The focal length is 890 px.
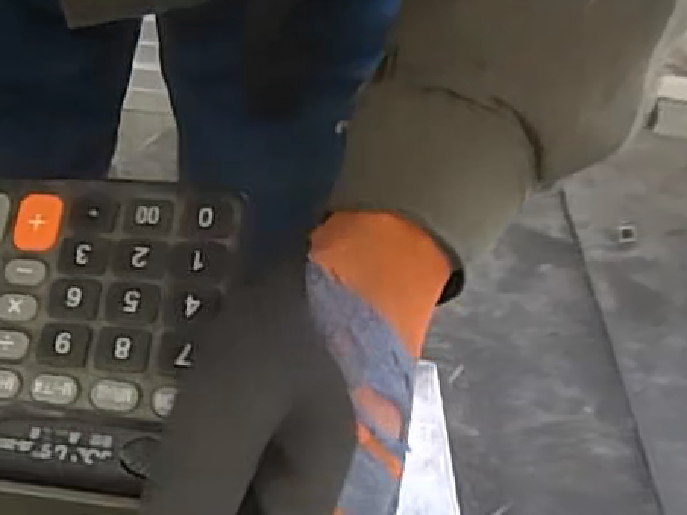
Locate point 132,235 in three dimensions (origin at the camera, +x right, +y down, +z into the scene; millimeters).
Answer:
(-76, -8, 311)

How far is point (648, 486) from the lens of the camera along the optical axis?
1196mm

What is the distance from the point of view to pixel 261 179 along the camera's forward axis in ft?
2.00

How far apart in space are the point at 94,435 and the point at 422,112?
158mm

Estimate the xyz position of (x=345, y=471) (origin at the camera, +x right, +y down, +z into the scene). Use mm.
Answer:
(-1, 61, 264)

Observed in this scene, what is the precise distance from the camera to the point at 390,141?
32.5 centimetres

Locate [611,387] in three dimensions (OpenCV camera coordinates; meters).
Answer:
(0.343, 0.170, 1.303)

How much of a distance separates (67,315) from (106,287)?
1.7cm

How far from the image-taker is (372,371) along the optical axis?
0.28 metres

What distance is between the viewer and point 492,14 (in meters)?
0.32

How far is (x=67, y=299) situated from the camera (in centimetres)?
30.1

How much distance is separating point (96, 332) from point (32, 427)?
0.04 meters

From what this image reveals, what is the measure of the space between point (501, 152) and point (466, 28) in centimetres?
4.6

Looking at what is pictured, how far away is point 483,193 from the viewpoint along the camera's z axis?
31.5 cm

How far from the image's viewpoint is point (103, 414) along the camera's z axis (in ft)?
0.93

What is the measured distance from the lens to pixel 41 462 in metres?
0.28

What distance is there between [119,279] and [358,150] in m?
0.10

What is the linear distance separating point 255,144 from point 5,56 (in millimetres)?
178
